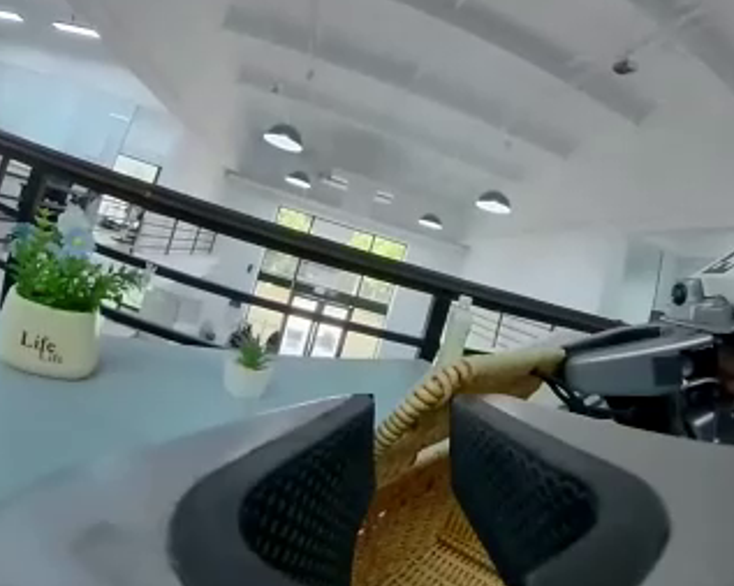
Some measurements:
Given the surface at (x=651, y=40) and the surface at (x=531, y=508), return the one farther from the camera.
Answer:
The surface at (x=651, y=40) sits farther back.
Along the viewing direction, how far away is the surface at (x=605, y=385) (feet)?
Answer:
0.6 ft.
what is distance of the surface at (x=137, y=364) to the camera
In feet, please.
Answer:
I'd estimate 1.5 ft.
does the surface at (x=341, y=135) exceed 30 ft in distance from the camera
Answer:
no
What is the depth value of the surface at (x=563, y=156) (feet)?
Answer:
That's 15.2 ft.
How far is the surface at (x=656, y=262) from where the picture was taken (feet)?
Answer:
The camera is 13.6 ft from the surface at (x=656, y=262).
